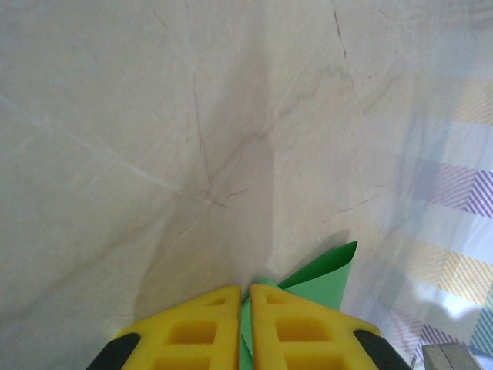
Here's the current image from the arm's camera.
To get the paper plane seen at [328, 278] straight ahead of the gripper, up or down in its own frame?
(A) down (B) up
(A)
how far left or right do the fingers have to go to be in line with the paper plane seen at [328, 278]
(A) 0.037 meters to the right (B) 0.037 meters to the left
(A)
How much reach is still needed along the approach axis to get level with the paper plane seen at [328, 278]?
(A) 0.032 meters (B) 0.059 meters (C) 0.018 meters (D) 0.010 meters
(A)
